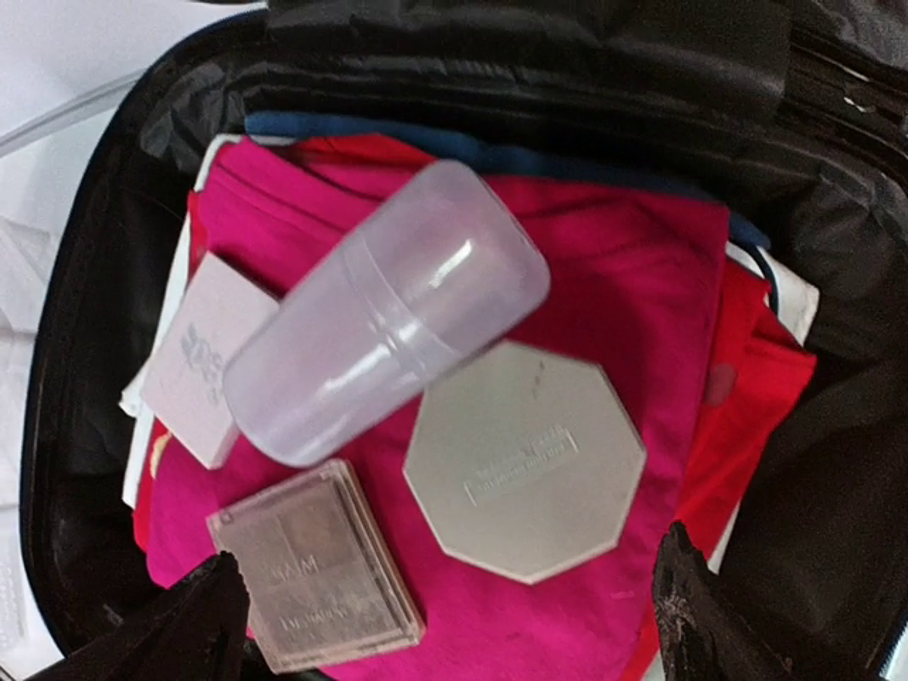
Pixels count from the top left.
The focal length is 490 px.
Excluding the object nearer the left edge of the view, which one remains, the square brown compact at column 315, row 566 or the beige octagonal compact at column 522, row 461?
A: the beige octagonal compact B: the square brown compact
A
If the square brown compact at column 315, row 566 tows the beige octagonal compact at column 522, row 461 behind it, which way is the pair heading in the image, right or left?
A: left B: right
A
